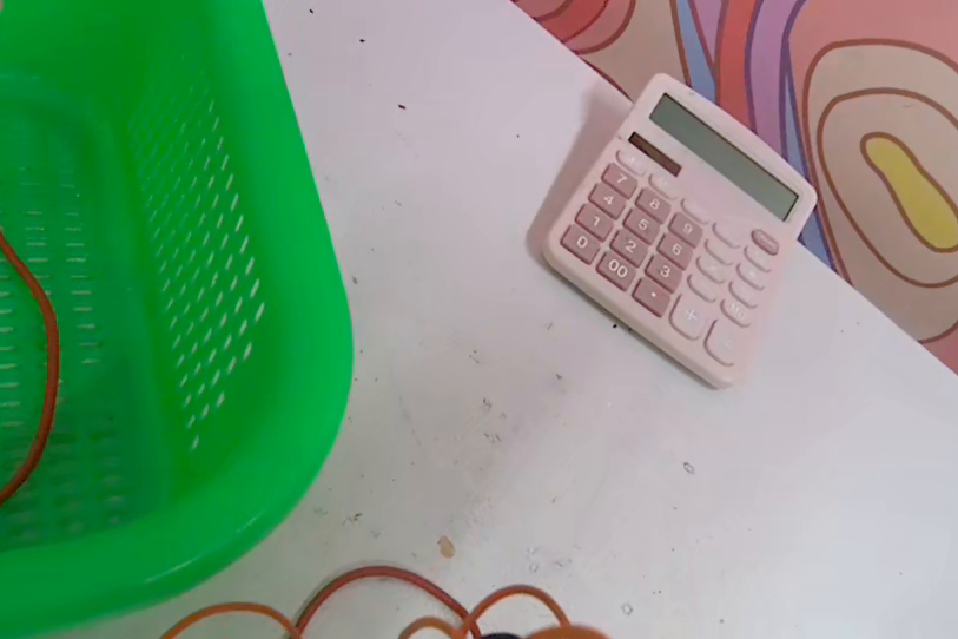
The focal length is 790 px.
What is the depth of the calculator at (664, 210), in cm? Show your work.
Actual span ~ 12.2 cm
Edges: (593, 160), (778, 291)
Apparent span = sqrt((778 - 593)**2 + (291 - 160)**2) = 227 px
Distance = focal length * actual span / apparent span = 790 * 12.2 / 227 = 42.5 cm
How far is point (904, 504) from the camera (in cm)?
42.8
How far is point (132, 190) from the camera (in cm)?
29.5
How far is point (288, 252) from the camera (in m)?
0.212
